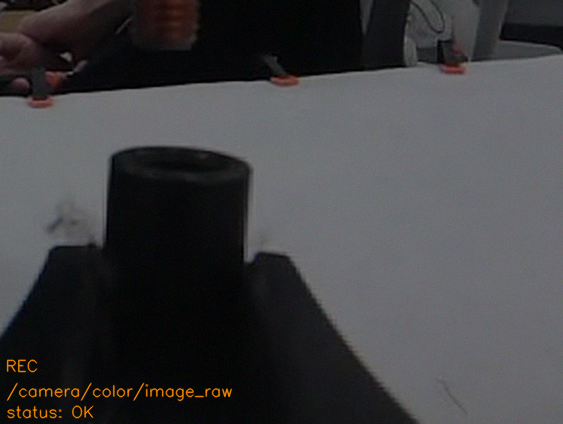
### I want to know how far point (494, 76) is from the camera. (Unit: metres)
About 0.793 m

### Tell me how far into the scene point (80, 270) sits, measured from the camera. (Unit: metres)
About 0.108 m

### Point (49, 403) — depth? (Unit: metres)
About 0.083 m

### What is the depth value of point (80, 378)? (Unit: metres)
About 0.088 m

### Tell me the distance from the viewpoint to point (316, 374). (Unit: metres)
About 0.092 m

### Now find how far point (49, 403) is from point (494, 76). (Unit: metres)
About 0.747 m

